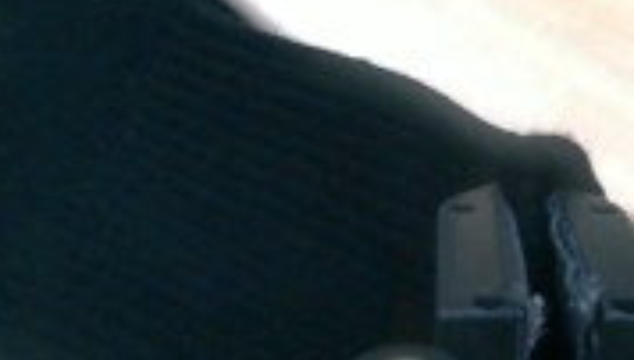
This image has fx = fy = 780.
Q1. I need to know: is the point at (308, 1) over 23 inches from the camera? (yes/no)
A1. No

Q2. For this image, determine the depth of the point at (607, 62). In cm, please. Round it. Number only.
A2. 25

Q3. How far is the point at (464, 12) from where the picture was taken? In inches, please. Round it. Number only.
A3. 10

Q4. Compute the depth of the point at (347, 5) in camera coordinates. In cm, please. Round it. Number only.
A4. 27

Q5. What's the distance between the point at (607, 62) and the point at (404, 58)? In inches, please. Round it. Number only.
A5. 3

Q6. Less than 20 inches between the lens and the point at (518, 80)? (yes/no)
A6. Yes

